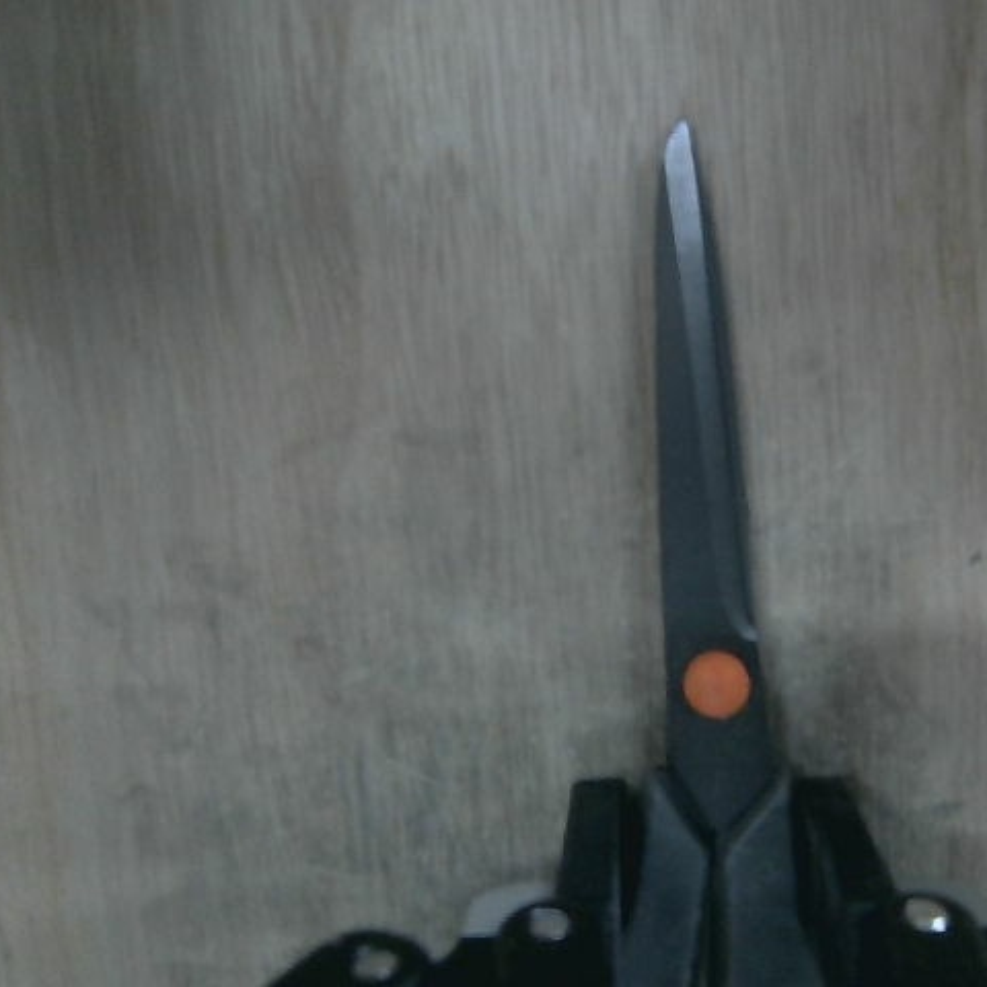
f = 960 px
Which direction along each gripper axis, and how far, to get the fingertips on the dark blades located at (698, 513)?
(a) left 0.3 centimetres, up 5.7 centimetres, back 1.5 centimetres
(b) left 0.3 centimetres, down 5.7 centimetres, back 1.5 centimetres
(a) left 0.3 centimetres, up 5.7 centimetres, back 1.5 centimetres
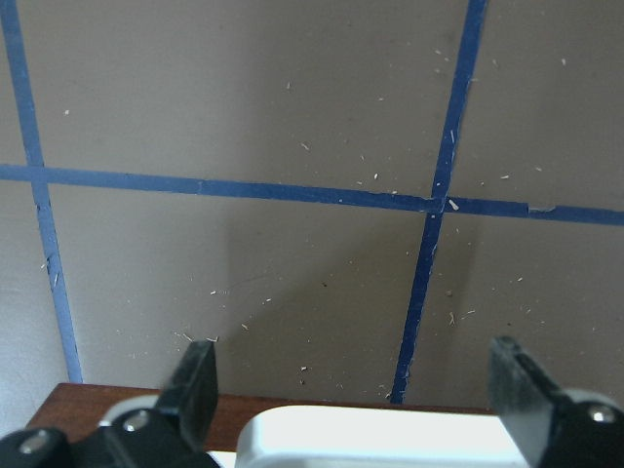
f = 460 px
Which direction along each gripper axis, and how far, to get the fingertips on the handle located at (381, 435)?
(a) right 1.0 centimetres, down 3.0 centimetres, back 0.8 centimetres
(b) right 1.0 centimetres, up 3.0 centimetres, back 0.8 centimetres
(a) right 1.0 centimetres, down 3.0 centimetres, back 0.8 centimetres
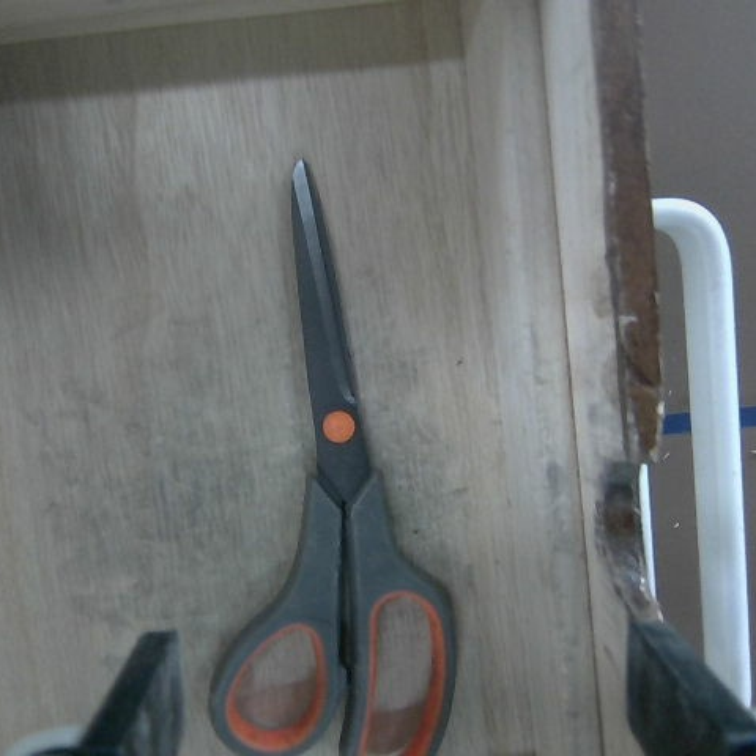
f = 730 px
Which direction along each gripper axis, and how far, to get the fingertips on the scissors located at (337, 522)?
Left 1.5 centimetres, up 0.7 centimetres, forward 6.8 centimetres
